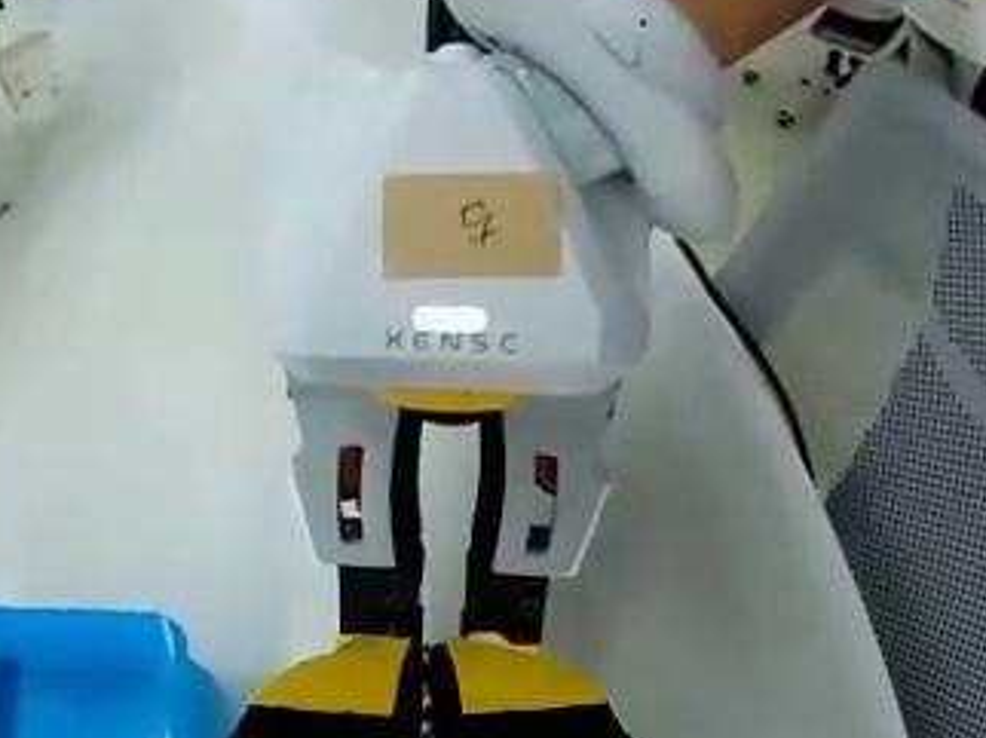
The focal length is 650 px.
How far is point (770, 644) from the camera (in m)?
0.20
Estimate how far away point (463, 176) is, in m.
0.09
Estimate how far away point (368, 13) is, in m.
0.64
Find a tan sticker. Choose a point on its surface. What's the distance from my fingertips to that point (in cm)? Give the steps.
Where the fingertips would meet: at (441, 654), depth ~ 11.6 cm
Tan sticker: at (454, 225), depth ~ 9.3 cm
Forward = object depth - fingertip depth = 9.3 - 11.6 = -2.3 cm
Right of the fingertips ~ 0.1 cm
Down from the fingertips ~ -7.7 cm
Total distance = sqrt(forward**2 + right**2 + down**2) = sqrt((-2.3)**2 + 0.1**2 + (-7.7)**2) = 8.0 cm
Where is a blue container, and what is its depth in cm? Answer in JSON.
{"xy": [38, 715], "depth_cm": 19.3}
